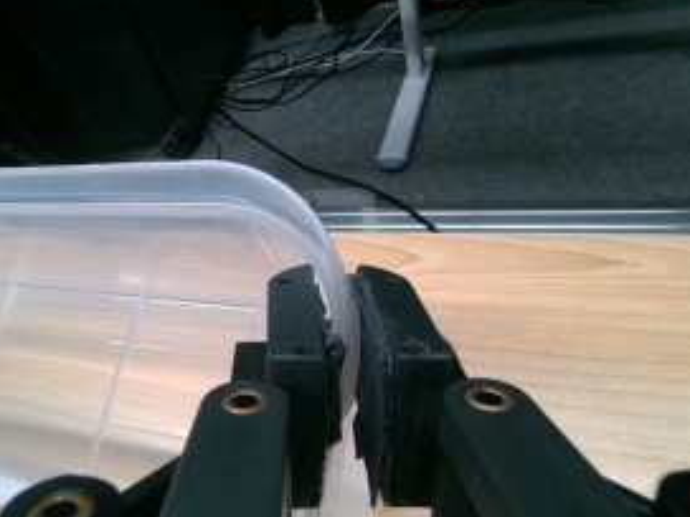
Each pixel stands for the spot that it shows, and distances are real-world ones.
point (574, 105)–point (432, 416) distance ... 145 centimetres
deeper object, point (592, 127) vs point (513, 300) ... point (592, 127)
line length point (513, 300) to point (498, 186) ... 104 centimetres
